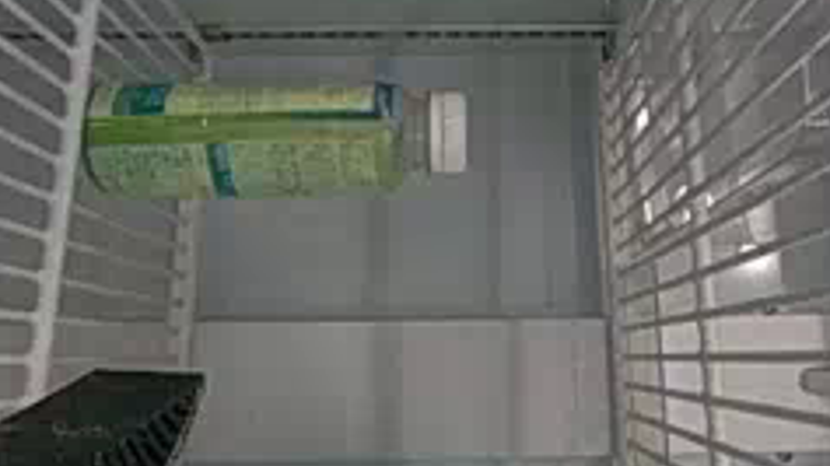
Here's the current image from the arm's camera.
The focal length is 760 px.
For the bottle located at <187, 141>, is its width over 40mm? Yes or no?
yes
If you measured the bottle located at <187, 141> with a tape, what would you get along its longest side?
172mm
